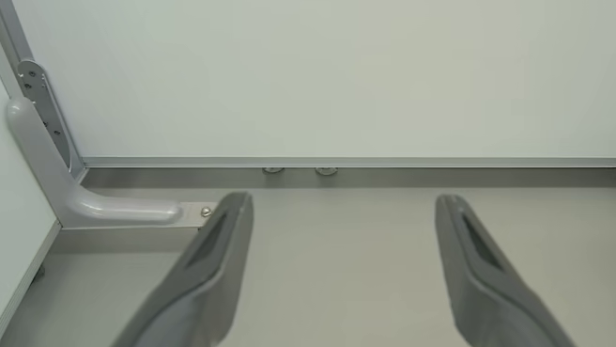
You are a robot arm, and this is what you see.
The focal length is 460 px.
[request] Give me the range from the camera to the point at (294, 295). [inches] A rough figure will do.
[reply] From the viewpoint of this photo, the point at (294, 295) is 24 inches away.
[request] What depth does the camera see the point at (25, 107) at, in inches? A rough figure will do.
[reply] The depth of the point at (25, 107) is 20 inches.
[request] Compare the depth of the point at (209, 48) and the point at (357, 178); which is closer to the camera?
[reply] Between the point at (209, 48) and the point at (357, 178), the one closer to the camera is the point at (209, 48).
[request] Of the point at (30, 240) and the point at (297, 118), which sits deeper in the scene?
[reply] Of the point at (30, 240) and the point at (297, 118), the one with the larger depth is the point at (297, 118).
